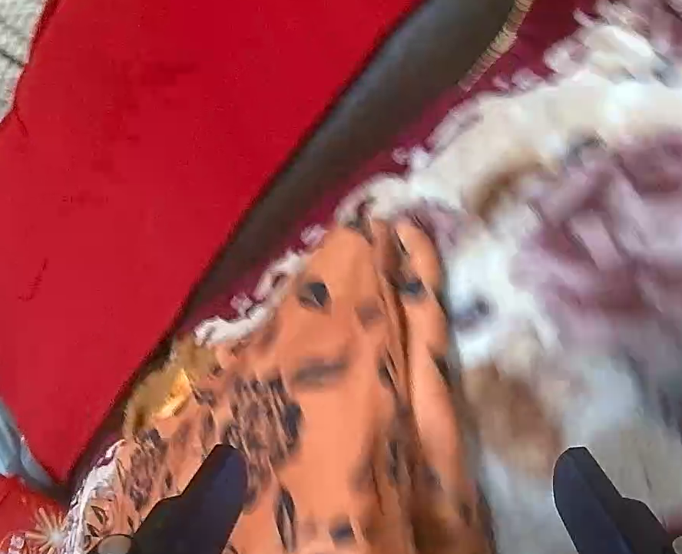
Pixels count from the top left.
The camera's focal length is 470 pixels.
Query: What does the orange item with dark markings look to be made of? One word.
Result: fabric
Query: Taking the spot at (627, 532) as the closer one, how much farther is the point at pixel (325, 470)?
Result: 11.4 cm.
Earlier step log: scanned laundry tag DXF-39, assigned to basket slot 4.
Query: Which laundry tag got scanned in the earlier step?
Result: DXF-39
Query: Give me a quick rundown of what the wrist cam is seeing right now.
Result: The two dark gripper fingers are open at the bottom of the view, over an orange cloth with a dark print. A blurry white, brown and mauve patterned fabric with a fringed edge is on the right, and a big red surface fills the upper left. Nothing is clearly held between the fingers.
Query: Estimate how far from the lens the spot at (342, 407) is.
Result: Approximately 19.5 cm.
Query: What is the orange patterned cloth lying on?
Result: the fringed, multicoloured fabric
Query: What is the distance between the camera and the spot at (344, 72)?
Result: Roughly 41.5 cm.
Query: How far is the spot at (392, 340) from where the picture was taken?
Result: The spot at (392, 340) sits about 20.2 cm away.
